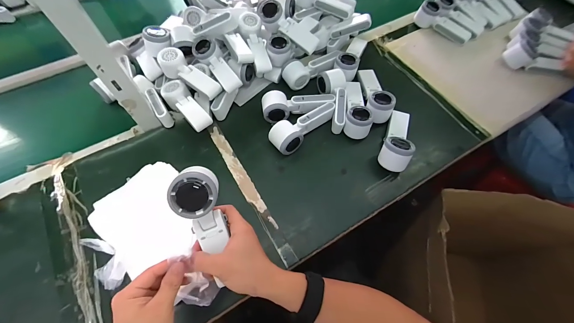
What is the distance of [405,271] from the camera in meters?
0.797

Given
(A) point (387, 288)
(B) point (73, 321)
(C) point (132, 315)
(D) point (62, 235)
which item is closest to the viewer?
(C) point (132, 315)

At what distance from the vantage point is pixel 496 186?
0.858 meters

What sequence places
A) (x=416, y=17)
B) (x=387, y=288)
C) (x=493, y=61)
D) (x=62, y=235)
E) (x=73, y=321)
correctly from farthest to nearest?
(x=387, y=288) > (x=416, y=17) > (x=493, y=61) > (x=62, y=235) > (x=73, y=321)

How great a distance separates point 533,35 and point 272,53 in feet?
2.104

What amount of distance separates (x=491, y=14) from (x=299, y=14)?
23.81 inches

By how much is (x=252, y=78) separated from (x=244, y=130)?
15.1 centimetres

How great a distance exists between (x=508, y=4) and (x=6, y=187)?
54.69 inches

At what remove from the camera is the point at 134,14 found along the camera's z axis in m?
0.958

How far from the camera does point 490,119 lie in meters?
0.603

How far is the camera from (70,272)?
0.437 metres

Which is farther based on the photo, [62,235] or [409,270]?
[409,270]

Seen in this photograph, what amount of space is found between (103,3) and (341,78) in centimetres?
91.0

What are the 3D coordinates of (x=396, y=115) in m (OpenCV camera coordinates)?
(0.248, -0.104, 0.574)

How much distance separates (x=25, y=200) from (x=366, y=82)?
0.770 metres

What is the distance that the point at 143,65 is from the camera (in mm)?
608

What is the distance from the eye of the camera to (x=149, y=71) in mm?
605

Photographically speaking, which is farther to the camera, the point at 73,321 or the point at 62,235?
the point at 62,235

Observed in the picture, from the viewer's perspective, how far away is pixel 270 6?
614mm

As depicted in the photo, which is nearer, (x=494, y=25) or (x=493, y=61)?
(x=493, y=61)

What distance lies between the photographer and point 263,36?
650 millimetres

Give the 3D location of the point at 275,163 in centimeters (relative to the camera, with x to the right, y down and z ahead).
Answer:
(-2.5, 0.4, 53.5)

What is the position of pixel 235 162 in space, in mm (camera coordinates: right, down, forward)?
(-110, 2, 538)
